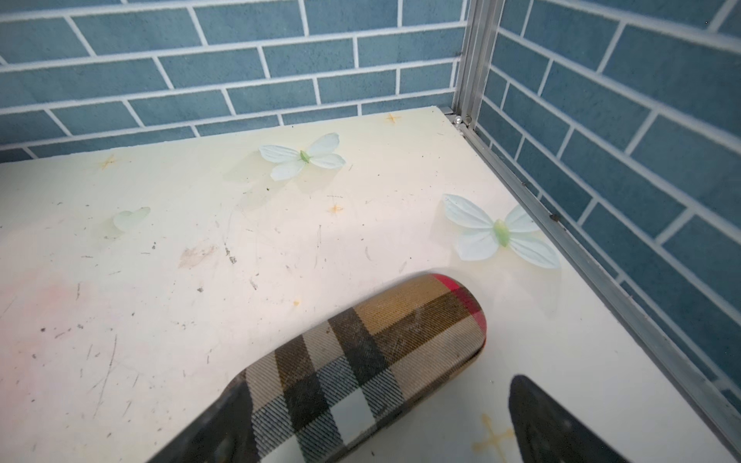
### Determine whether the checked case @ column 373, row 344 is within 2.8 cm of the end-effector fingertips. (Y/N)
N

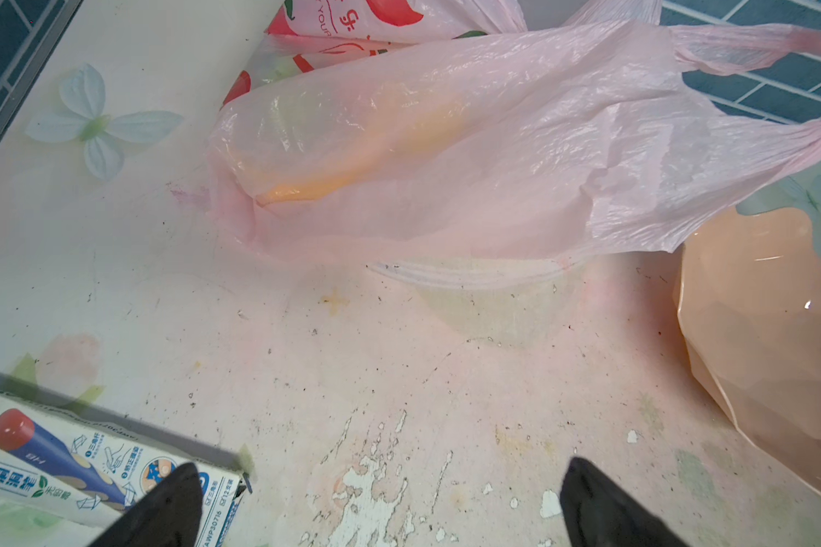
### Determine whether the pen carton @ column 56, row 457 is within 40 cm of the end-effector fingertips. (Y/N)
Y

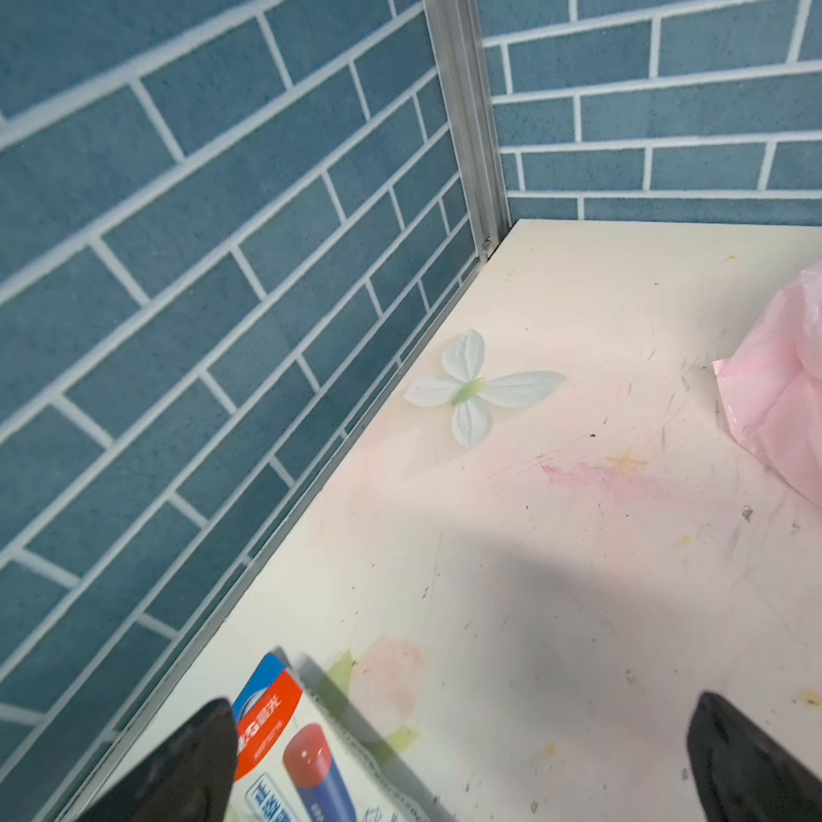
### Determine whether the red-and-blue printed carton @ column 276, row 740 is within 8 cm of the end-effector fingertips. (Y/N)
N

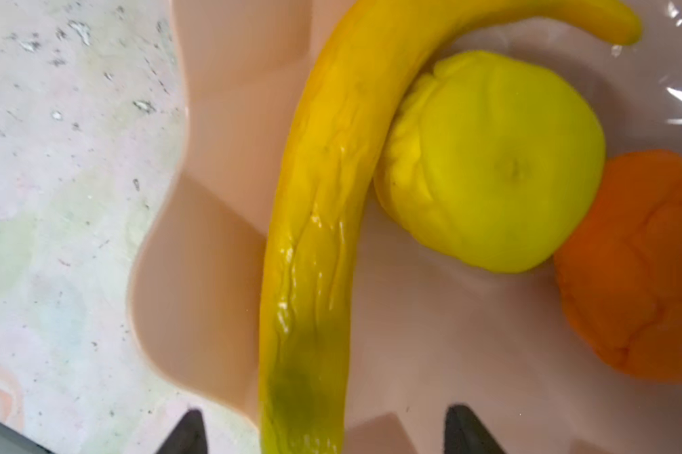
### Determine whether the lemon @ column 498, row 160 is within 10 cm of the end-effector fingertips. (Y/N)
Y

